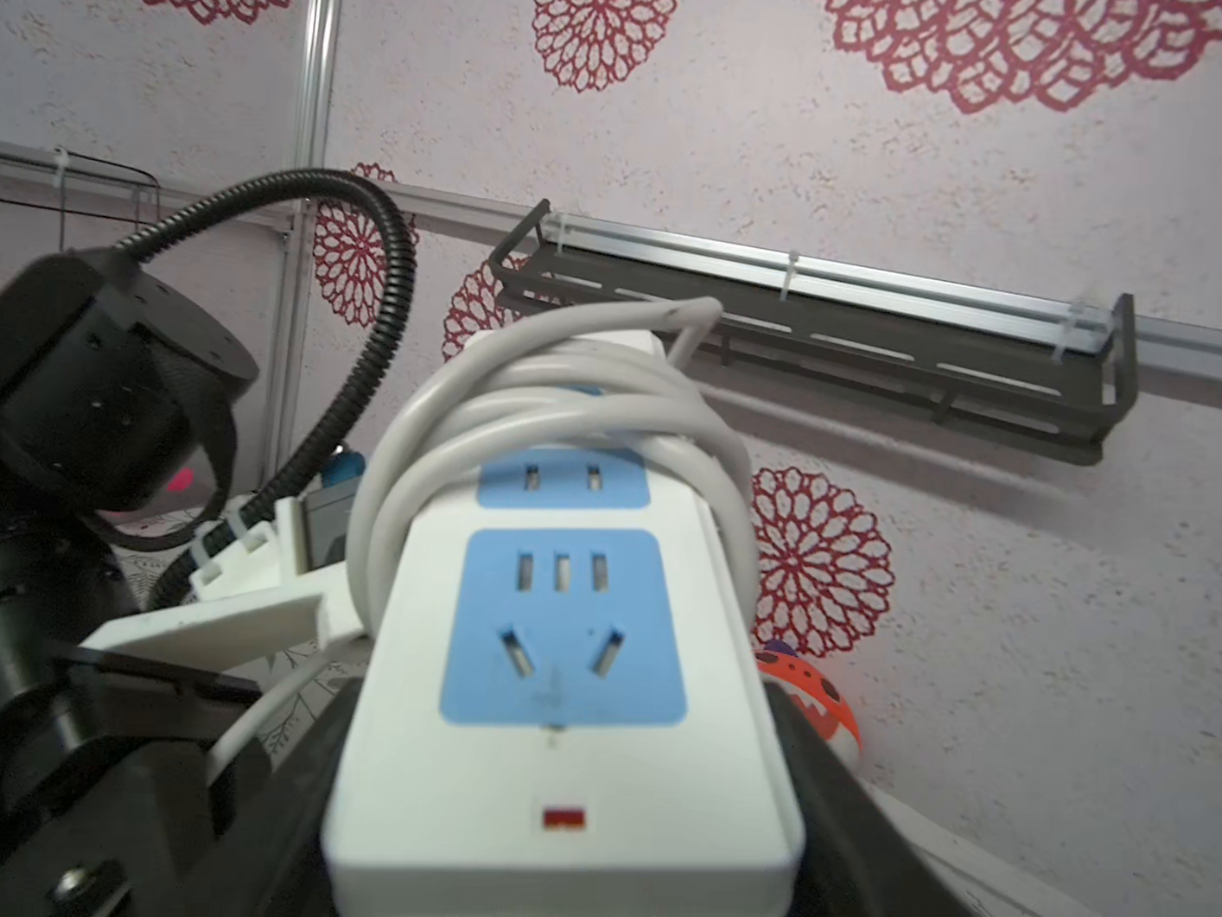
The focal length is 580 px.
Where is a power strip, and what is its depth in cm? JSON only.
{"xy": [566, 774], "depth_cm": 6.7}
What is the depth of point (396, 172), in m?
0.779
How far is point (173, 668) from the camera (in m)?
0.159
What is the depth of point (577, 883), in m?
0.061
